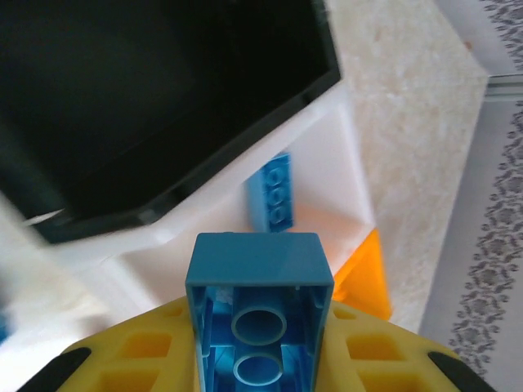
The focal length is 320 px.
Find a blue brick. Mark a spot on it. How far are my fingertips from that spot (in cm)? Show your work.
Where the fingertips would meet: pixel (258, 315), depth ≈ 9.4 cm
Blue brick: pixel (271, 285), depth ≈ 6.8 cm
Ahead = object depth − fingertip depth = 6.8 − 9.4 = -2.6 cm
Right of the fingertips ≈ 0.2 cm
Down from the fingertips ≈ -1.6 cm
Total distance = √(ahead² + right² + down²) = √((-2.6)² + 0.2² + (-1.6)²) = 3.1 cm
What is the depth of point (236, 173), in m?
0.156
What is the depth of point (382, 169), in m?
0.399
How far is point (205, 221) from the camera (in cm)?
24.2
